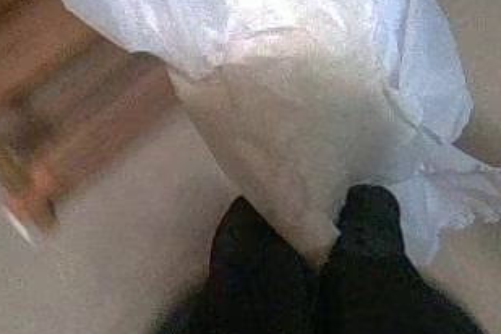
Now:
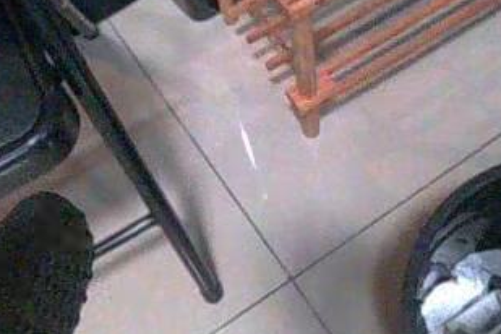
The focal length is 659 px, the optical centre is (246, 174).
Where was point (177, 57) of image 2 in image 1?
out of view
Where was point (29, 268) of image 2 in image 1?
on the gripper
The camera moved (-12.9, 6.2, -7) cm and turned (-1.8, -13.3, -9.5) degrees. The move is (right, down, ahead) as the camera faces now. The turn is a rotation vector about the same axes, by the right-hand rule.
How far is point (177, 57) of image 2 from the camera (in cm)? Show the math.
Match in image 1: out of view, so can't triangulate
Depth ≈ 86.1 cm
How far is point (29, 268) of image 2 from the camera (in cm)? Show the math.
Match in image 1: it moves with the camera, so can't triangulate
Depth ≈ 8.0 cm
